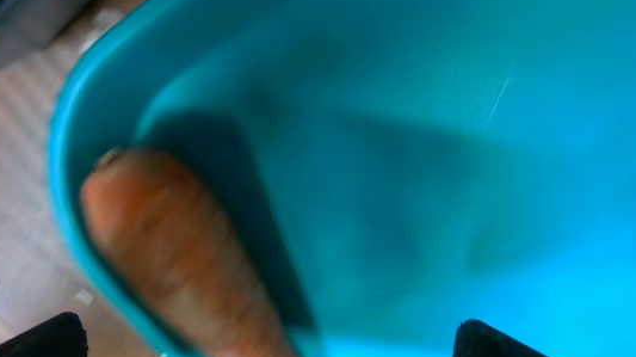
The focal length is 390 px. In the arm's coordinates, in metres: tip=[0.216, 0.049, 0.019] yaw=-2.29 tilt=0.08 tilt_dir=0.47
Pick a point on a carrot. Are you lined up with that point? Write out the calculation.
Carrot: at (162, 233)
Where the gripper would land: (269, 312)
Offset right in the image ≈ -0.022 m
Offset up in the image ≈ 0.028 m
Image right, in the arm's axes = (cos(yaw), sin(yaw)) = (cos(-2.29), sin(-2.29)) = (-0.659, -0.752)
Image up, in the arm's axes = (-sin(yaw), cos(yaw)) = (0.752, -0.659)
Move = offset right × image right + offset up × image up = -0.022 × (-0.659, -0.752) + 0.028 × (0.752, -0.659) = (0.036, -0.002) m
Goal = tip + move = (0.216, 0.049) + (0.036, -0.002) = (0.252, 0.047) m
Distance to move = √(0.036² + (-0.002)²) = 0.036 m
Lined up (within 0.02 m)? 0.036 ≥ 0.02, so no
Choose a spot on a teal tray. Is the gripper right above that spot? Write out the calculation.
Teal tray: at (406, 121)
Where the gripper would land: (269, 312)
Offset right in the image ≈ 0.032 m
Offset up in the image ≈ 0.048 m
Image right, in the arm's axes = (cos(yaw), sin(yaw)) = (cos(-2.29), sin(-2.29)) = (-0.659, -0.752)
Image up, in the arm's axes = (-sin(yaw), cos(yaw)) = (0.752, -0.659)
Move = offset right × image right + offset up × image up = 0.032 × (-0.659, -0.752) + 0.048 × (0.752, -0.659) = (0.015, -0.056) m
Goal = tip + move = (0.216, 0.049) + (0.015, -0.056) = (0.231, -0.007) m
Distance to move = √(0.015² + (-0.056)²) = 0.058 m
Lined up (within 0.02 m)? 0.058 ≥ 0.02, so no
